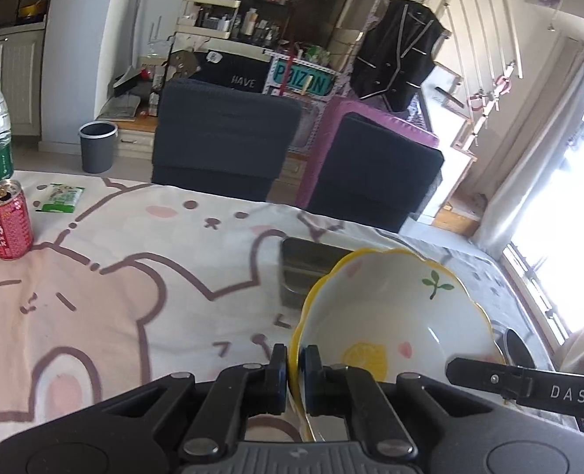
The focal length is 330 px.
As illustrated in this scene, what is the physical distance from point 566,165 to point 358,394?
3.26 m

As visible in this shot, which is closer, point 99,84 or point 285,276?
point 285,276

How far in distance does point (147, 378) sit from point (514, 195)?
299.8 centimetres

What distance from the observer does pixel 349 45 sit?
5.697 feet

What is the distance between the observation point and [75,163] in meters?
1.73

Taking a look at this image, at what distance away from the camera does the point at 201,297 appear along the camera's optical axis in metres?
0.39

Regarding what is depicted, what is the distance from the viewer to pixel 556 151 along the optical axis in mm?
2069

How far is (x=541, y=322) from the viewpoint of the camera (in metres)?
2.03

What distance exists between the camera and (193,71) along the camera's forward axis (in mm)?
1750

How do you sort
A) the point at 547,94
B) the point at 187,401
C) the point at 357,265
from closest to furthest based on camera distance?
the point at 187,401
the point at 357,265
the point at 547,94

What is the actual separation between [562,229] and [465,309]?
2.96 meters

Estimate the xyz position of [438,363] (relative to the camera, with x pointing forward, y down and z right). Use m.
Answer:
(0.181, 0.078, 0.093)

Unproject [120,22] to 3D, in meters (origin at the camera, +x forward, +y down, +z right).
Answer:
(1.541, -1.403, -1.075)

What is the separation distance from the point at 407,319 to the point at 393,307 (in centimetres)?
1.3

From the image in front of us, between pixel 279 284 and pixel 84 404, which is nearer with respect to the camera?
pixel 84 404

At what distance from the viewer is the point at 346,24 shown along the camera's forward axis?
1.86m

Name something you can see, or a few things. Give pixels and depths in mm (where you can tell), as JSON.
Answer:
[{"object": "green packet", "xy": [62, 199], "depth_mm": 435}, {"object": "red can", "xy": [7, 225]}]

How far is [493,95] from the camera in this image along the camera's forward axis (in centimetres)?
184.7
